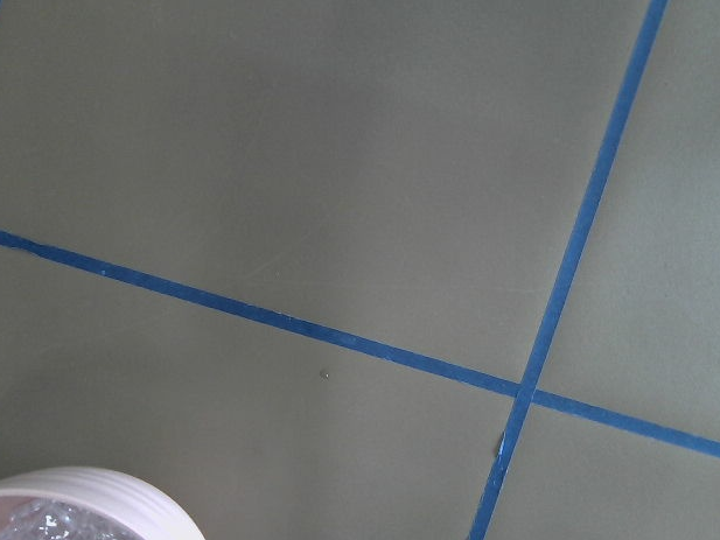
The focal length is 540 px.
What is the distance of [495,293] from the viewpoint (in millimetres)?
349

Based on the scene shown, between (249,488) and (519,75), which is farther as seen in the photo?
(249,488)

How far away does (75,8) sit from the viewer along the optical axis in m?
0.34

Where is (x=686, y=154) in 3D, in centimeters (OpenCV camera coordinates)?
(20.4, -7.2, 33.6)

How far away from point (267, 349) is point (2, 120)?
0.748 ft

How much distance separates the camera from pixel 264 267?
0.35m

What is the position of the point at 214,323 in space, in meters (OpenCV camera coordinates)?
(-0.097, 0.036, 0.357)

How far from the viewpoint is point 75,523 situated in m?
0.33

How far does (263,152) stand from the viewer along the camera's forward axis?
0.34 meters

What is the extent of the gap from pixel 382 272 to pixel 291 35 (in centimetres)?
16.0

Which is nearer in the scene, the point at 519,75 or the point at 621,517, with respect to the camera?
the point at 519,75

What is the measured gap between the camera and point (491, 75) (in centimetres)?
33.6

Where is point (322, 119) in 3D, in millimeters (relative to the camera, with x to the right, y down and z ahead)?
(-24, -96, 342)

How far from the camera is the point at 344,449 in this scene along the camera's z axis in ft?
1.19

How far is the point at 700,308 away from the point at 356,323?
0.22m

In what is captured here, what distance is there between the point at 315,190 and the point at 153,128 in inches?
4.39

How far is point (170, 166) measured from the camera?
0.35 meters

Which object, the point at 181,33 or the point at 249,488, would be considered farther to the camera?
the point at 249,488

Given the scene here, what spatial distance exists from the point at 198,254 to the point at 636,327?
0.943 ft

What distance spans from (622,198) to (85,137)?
346 mm

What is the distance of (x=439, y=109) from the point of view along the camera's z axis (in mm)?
339
